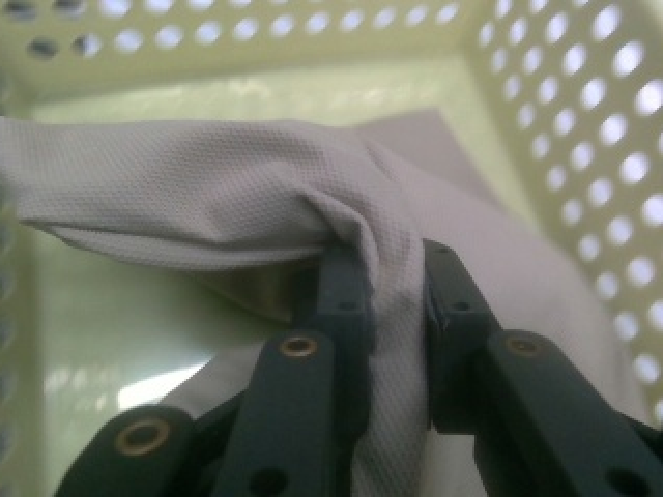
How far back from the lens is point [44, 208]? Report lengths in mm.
79 mm.
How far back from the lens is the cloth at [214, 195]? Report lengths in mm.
81 mm.
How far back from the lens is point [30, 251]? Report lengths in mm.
154 mm.
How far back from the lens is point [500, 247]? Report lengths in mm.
124 mm.
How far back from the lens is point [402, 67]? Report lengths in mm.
206 mm.
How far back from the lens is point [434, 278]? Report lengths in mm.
79 mm.
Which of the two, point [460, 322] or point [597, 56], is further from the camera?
Point [597, 56].
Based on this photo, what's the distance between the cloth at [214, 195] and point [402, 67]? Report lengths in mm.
155 mm.
